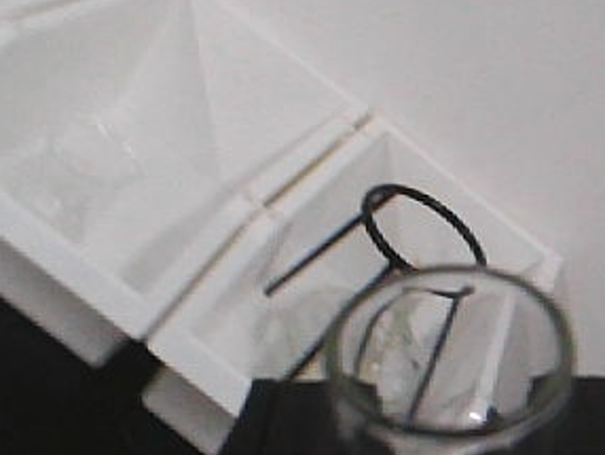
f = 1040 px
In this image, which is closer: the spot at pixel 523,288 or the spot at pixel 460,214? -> spot at pixel 523,288
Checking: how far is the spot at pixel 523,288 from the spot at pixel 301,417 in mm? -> 34
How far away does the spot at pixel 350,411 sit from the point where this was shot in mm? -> 102
